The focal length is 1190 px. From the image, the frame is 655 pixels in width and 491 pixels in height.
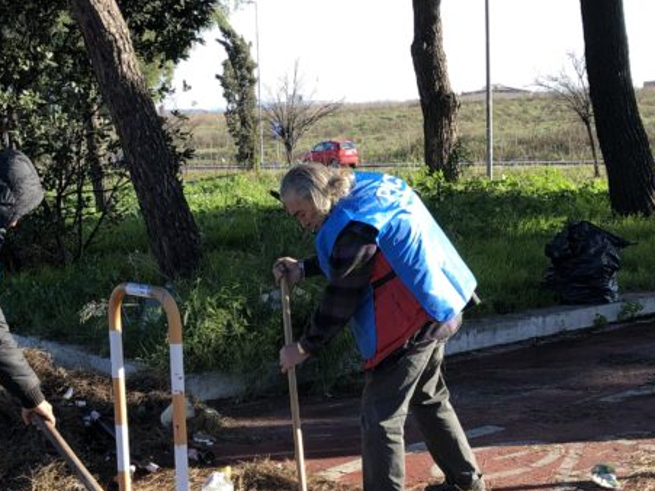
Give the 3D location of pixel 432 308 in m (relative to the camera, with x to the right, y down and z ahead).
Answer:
(0.43, 0.26, 4.98)

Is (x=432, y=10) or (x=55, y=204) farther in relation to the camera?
(x=432, y=10)

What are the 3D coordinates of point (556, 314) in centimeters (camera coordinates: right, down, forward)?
(191, 59, 1012)

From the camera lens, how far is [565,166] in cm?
3529

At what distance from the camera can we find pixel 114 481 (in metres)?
6.17

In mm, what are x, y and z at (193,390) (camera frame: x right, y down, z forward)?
(-886, 958, 7823)

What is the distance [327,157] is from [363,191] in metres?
0.64

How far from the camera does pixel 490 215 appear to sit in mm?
14147

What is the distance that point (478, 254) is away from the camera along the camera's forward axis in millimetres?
11340

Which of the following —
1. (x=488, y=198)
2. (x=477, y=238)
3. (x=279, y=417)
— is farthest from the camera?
(x=488, y=198)

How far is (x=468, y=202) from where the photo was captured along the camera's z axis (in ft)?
49.2

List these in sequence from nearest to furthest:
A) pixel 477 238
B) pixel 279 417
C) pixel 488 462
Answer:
pixel 488 462, pixel 279 417, pixel 477 238

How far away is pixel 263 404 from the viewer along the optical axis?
26.1ft

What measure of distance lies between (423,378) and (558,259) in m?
5.68

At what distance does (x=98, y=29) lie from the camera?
32.0ft

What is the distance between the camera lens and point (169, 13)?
1217 cm

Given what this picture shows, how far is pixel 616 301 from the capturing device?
10.7 m

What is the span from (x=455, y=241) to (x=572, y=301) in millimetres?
1890

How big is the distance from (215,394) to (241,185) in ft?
44.5

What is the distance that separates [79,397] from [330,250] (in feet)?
8.24

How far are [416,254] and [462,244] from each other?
276 inches

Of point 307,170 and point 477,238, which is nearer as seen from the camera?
point 307,170

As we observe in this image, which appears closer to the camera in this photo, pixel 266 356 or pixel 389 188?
pixel 389 188
